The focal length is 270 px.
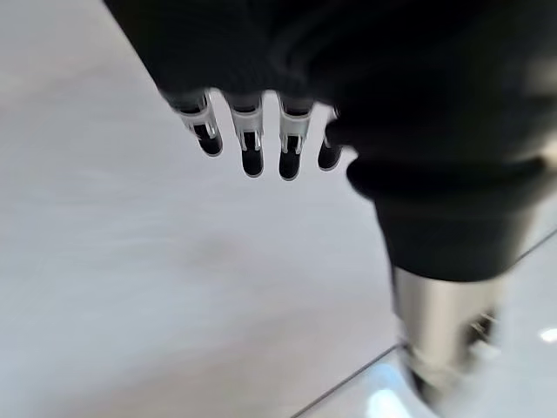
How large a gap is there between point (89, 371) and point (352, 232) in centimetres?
56.6

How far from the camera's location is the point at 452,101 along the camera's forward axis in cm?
5.0

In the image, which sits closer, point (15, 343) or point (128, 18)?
point (128, 18)

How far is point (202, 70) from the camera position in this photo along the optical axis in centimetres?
7.0

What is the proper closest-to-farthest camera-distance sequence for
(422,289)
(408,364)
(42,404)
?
(422,289) < (408,364) < (42,404)

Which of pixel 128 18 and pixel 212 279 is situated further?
pixel 212 279

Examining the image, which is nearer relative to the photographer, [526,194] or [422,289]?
[526,194]

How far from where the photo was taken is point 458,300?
7.3 cm

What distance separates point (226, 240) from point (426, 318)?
1.759 feet

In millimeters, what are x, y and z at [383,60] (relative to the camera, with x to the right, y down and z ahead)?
(18, -30, 51)

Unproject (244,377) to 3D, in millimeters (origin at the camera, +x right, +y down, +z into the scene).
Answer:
(-70, 269, 483)

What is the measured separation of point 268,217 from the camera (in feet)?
2.016

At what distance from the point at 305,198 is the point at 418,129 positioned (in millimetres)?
583

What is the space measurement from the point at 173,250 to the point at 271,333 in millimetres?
268

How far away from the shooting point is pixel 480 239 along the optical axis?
0.063m

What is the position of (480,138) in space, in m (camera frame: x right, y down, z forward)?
(0.037, -0.016, 0.052)

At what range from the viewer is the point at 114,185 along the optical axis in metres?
0.642

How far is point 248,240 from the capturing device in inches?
23.25

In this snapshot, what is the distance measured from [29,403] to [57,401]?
0.163 ft

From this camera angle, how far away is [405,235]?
0.072 meters

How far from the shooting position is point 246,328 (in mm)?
516

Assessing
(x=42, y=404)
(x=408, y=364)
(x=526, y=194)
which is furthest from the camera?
(x=42, y=404)

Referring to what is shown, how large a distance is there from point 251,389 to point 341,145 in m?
0.511
